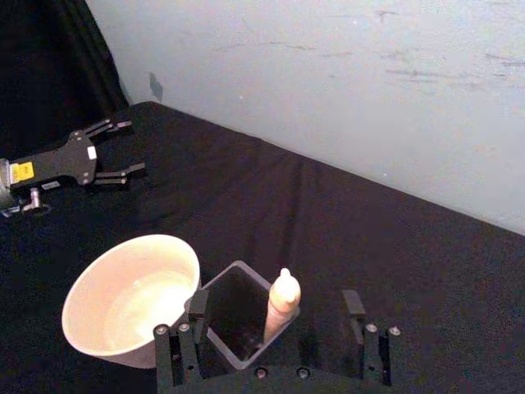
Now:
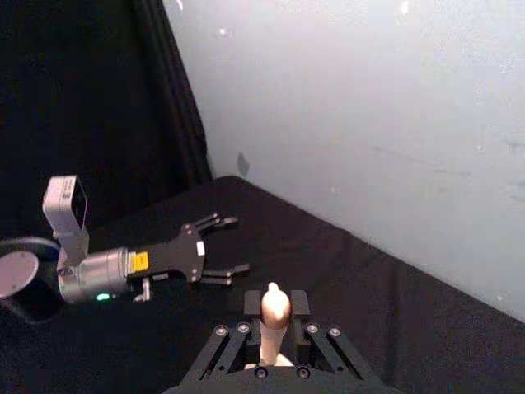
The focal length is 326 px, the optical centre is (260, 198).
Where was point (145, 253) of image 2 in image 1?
[29, 163]
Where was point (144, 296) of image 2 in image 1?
[33, 204]
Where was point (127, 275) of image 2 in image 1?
[10, 186]
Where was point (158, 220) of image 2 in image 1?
hidden
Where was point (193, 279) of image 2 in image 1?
[85, 181]
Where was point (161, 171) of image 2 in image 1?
[69, 101]
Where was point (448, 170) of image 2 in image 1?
[333, 52]
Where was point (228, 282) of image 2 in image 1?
[123, 181]
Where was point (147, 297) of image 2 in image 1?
[36, 205]
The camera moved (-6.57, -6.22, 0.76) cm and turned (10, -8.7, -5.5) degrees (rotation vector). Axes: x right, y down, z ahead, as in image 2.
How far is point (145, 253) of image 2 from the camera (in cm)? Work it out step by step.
In image 1: (29, 163)
Lens distortion: small
Without the rotation = (29, 163) rotated by (-10, 8.7, 5.5) degrees = (99, 203)
Shift in y = 203 - 253 = -50 px
Pixels from centre = 203 - 198 = 5 px
Depth = (focal length * move down - pixels from centre * move ahead) / shift = (326 * (-6.22) - 5 * 0.76) / (-50) = (-2027.72 - 3.8) / (-50) = -2031.52 / (-50) = 40.6 cm
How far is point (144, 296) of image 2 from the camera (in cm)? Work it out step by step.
In image 1: (33, 204)
Lens distortion: small
Without the rotation = (33, 204) rotated by (-10, 8.7, 5.5) degrees = (96, 241)
Shift in y = 241 - 296 = -55 px
Pixels from centre = 241 - 198 = 43 px
Depth = (focal length * move down - pixels from centre * move ahead) / shift = (326 * (-6.22) - 43 * 0.76) / (-55) = (-2027.72 - 32.68) / (-55) = -2060.4 / (-55) = 37.5 cm
